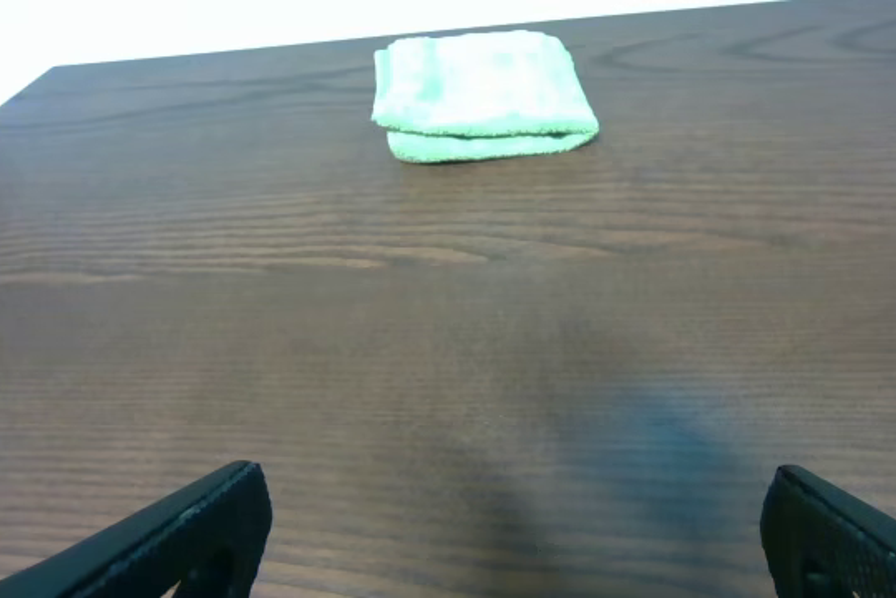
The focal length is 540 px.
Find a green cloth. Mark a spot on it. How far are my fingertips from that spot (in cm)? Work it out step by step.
Where the fingertips would meet: at (504, 490), depth ≈ 9.5 cm
Green cloth: at (478, 100), depth ≈ 37.5 cm
Ahead = object depth - fingertip depth = 37.5 - 9.5 = 28.0 cm
Right of the fingertips ≈ -2.1 cm
Down from the fingertips ≈ -17.3 cm
Total distance = √(ahead² + right² + down²) = √(28.0² + (-2.1)² + (-17.3)²) = 33.0 cm
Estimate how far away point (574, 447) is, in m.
0.232
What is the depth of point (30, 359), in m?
0.299
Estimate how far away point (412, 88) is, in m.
0.374
